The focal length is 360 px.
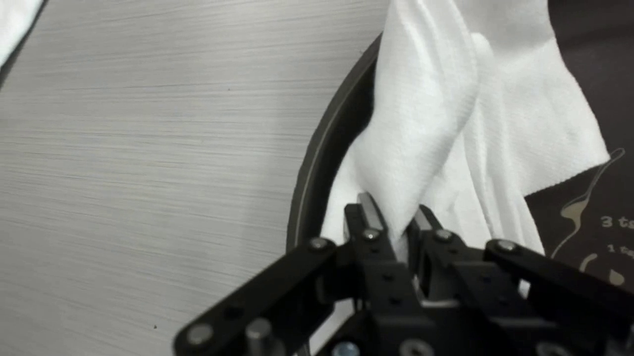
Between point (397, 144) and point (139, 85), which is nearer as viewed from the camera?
point (397, 144)

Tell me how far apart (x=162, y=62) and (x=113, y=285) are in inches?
8.11

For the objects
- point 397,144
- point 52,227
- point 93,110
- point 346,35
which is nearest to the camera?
point 397,144

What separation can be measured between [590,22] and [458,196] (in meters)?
0.107

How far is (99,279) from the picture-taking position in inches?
13.41

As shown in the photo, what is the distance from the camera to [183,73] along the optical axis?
0.290m

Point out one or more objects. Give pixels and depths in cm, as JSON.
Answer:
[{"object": "pan", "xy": [604, 54], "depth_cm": 18.0}, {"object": "towel", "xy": [420, 109], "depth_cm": 14.4}]

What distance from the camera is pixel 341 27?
23.6 centimetres

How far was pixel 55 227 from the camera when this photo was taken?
1.188 feet

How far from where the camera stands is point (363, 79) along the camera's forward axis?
0.184m

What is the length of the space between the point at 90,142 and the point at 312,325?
0.312 m

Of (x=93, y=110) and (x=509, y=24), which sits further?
(x=93, y=110)

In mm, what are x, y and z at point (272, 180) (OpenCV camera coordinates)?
(-33, 1, 263)

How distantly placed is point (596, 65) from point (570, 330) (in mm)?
144

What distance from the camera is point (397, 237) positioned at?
143mm

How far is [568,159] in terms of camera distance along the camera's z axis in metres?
0.179

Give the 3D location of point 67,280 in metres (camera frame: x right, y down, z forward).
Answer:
(-0.247, 0.100, 0.359)

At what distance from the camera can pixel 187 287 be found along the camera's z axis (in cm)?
29.9
